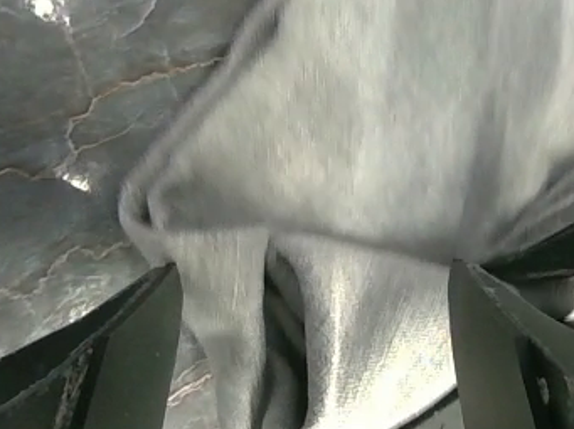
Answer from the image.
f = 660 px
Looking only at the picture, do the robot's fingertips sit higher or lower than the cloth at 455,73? Lower.
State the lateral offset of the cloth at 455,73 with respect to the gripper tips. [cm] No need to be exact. 4 cm to the right.
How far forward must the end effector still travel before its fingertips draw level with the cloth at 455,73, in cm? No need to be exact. About 8 cm.
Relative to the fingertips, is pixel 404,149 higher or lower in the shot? Higher.
